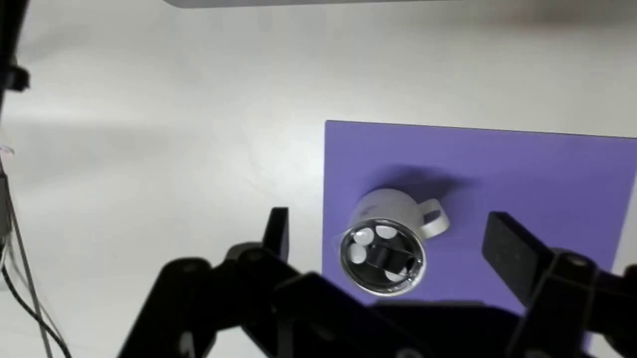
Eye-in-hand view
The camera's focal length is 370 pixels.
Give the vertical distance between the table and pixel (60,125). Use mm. Its height is 0 mm.
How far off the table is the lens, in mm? It's 431 mm up.
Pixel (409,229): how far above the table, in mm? Its height is 102 mm.
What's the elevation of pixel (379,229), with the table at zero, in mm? Its height is 91 mm.
